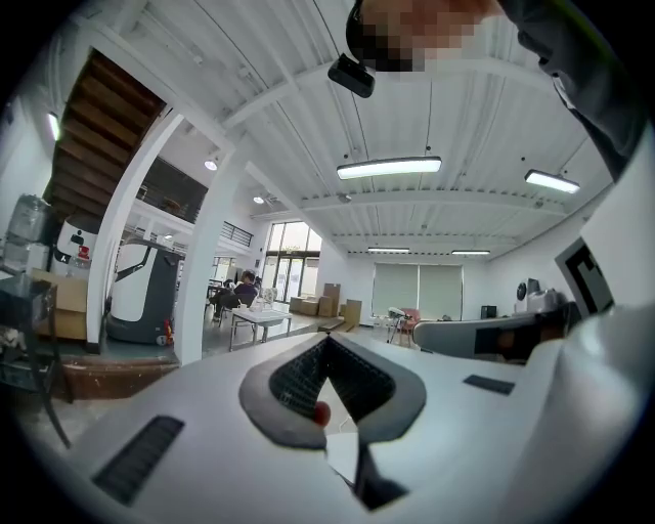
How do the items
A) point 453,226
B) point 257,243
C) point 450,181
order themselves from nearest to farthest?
1. point 450,181
2. point 453,226
3. point 257,243

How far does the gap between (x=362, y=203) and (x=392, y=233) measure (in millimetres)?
1908

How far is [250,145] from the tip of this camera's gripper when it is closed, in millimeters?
2278

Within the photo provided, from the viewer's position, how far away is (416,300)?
481.0 centimetres

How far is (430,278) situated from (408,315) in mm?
2327

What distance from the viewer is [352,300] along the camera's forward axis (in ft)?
17.406

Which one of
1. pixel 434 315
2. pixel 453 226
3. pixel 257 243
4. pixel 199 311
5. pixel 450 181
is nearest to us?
pixel 199 311

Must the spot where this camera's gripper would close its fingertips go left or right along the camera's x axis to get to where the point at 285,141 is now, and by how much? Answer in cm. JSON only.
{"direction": "left", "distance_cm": 53.0}

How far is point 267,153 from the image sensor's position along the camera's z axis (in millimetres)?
1814

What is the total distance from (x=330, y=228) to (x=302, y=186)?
5.836ft

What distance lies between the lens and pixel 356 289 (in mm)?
5320

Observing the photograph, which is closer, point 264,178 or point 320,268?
point 264,178

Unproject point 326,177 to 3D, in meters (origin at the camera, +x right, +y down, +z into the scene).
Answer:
(0.004, -1.257, 2.239)

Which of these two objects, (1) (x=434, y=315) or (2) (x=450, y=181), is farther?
(1) (x=434, y=315)

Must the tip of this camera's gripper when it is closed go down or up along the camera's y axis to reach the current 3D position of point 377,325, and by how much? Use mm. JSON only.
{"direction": "down", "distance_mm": 2262}

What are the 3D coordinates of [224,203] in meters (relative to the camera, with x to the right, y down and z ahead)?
(-1.072, -0.579, 1.398)

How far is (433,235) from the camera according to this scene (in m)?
3.575

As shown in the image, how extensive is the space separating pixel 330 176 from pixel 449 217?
2.587 m

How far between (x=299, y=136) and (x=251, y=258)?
569.5cm

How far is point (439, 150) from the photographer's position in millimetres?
1379

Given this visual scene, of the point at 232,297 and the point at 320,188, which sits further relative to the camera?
the point at 320,188

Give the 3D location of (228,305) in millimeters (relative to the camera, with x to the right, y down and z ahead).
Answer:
(-1577, 765, 2183)

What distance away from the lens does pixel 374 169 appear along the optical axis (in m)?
1.527

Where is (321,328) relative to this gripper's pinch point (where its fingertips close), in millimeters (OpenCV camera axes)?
(-142, 1875, 3913)

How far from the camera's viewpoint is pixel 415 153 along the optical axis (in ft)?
4.973

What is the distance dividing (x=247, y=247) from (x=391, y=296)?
6.105 meters

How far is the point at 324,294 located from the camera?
5.570m
